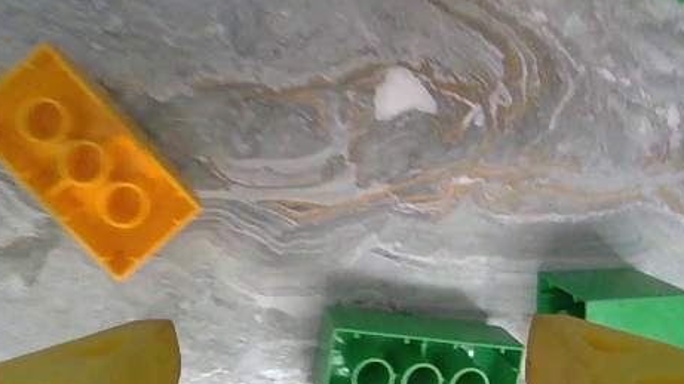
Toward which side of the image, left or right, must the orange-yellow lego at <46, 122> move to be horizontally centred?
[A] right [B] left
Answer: A
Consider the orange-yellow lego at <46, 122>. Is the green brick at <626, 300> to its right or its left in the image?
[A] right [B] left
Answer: A
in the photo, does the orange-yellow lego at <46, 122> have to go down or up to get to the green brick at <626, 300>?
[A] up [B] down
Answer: B
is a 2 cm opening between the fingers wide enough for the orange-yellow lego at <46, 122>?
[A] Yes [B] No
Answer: B
